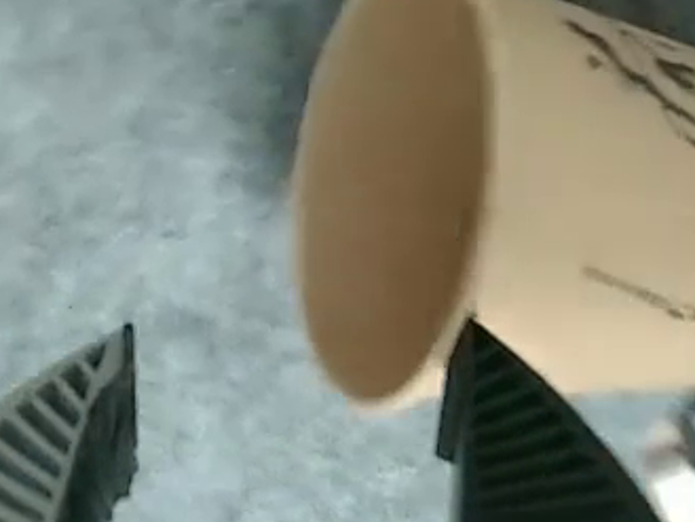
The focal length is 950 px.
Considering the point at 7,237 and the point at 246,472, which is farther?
the point at 246,472

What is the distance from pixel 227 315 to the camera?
0.693ft

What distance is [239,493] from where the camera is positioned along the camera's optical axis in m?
0.235

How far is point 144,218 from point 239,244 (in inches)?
0.83

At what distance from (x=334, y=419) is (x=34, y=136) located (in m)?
0.096

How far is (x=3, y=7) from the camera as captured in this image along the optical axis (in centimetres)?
17.4

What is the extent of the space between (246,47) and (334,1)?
0.063 feet

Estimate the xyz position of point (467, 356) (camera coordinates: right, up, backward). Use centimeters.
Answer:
(1.4, -1.1, -11.6)

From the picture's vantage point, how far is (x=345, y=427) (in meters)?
0.230

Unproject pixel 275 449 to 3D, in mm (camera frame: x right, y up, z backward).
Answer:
(-17, -45, -230)

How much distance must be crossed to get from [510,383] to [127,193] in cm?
10.8

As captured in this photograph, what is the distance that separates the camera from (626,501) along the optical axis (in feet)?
0.310

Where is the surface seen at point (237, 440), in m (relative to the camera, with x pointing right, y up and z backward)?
(-0.026, -0.043, -0.227)

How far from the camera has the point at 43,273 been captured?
20.0 centimetres

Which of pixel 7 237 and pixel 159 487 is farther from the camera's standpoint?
pixel 159 487

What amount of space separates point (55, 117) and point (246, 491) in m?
0.104

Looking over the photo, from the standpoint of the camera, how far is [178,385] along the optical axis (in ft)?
0.715

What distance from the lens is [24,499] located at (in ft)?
0.296

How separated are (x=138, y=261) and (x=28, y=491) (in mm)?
113

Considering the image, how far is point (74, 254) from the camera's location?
0.199 metres
